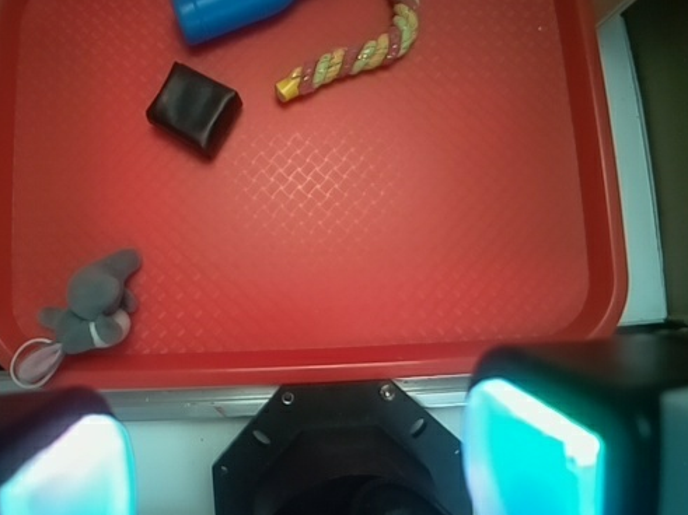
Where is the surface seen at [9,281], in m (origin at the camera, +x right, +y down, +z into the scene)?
(-0.211, 0.016, 0.269)

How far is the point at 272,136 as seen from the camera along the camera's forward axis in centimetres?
29.7

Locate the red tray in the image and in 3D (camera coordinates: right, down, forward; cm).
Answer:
(437, 259), at (6.1, 0.1, 30.5)

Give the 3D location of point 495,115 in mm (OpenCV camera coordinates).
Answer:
(103, -96, 317)

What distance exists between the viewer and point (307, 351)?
0.941ft

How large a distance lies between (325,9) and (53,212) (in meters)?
0.225

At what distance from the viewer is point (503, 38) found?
323mm

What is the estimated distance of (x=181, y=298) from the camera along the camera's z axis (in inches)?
11.13

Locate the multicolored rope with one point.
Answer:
[402,24]

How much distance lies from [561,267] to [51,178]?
1.112 ft

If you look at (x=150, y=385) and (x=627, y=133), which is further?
(x=627, y=133)

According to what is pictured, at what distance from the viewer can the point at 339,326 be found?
0.294m

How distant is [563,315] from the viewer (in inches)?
12.29

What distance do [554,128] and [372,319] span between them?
182 mm

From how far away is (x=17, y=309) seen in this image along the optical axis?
0.269 meters

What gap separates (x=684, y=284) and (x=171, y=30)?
0.383 m

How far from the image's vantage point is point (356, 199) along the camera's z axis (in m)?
0.301
